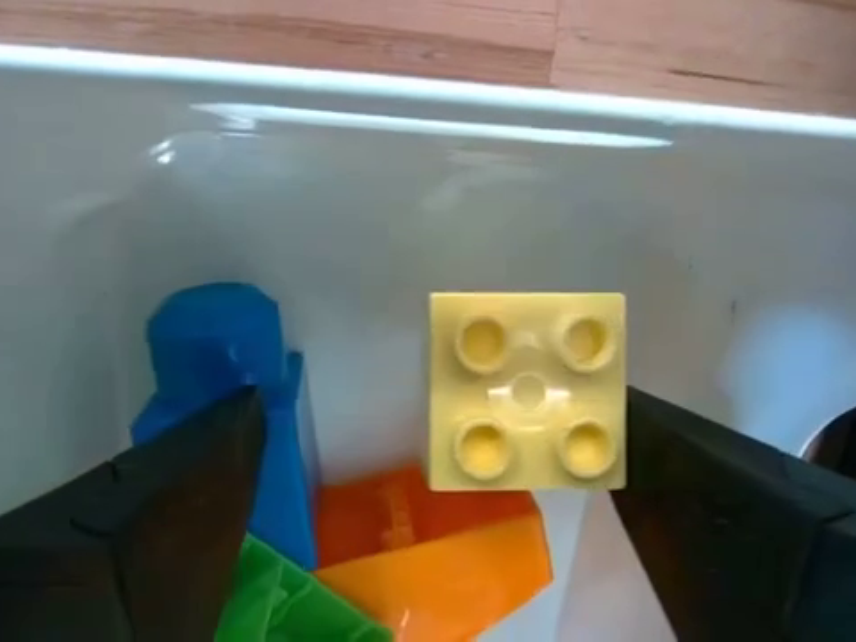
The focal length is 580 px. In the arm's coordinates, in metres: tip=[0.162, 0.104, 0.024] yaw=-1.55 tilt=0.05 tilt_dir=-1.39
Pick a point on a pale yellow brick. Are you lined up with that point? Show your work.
Pale yellow brick: at (526, 393)
Going straight down, the gripper lands at: (424, 345)
Offset right in the picture ≈ 0.007 m
Offset up in the picture ≈ 0.017 m (as if seen from straight overhead; perspective puts the point's pixel below the landing spot)
Picture right, in the arm's axes = (cos(yaw), sin(yaw)) = (cos(-1.55), sin(-1.55)) = (0.021, -1.000)
Picture up, in the arm's axes = (-sin(yaw), cos(yaw)) = (1.000, 0.021)
Move = offset right × picture right + offset up × picture up = 0.007 × (0.021, -1.000) + 0.017 × (1.000, 0.021) = (0.017, -0.007) m
New position = tip + move = (0.162, 0.104) + (0.017, -0.007) = (0.179, 0.097) m
Length of the move = √(0.017² + (-0.007)²) = 0.018 m
Lined up (within 0.02 m)? 0.018 < 0.02, so yes
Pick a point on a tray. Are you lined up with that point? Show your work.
Tray: at (352, 179)
Going straight down, the gripper lands at: (424, 345)
Offset right in the picture ≈ -0.017 m
Offset up in the picture ≈ 0.039 m
Picture right, in the arm's axes = (cos(yaw), sin(yaw)) = (cos(-1.55), sin(-1.55)) = (0.021, -1.000)
Picture up, in the arm's axes = (-sin(yaw), cos(yaw)) = (1.000, 0.021)
Move = offset right × picture right + offset up × picture up = -0.017 × (0.021, -1.000) + 0.039 × (1.000, 0.021) = (0.039, 0.018) m
New position = tip + move = (0.162, 0.104) + (0.039, 0.018) = (0.201, 0.122) m
Length of the move = √(0.039² + 0.018²) = 0.043 m
Lined up (within 0.02 m)? 0.043 ≥ 0.02, so no
